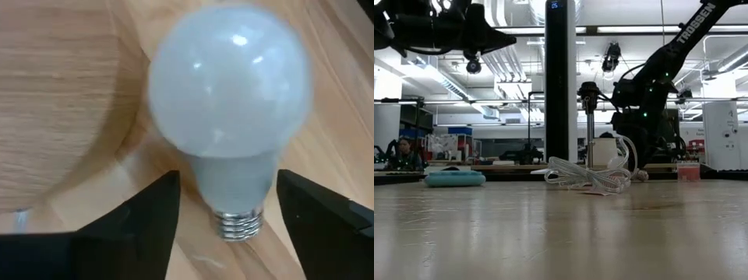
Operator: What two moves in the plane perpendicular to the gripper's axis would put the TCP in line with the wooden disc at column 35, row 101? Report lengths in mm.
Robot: left by 85 / up by 33
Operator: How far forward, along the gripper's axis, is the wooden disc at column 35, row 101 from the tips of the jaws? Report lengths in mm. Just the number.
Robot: 10
